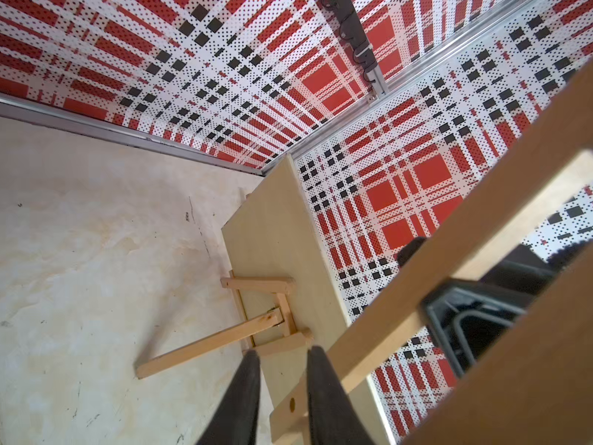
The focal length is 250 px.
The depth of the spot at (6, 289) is 28.4 cm.
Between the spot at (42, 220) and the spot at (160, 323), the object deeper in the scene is the spot at (160, 323).
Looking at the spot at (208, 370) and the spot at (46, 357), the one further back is the spot at (208, 370).
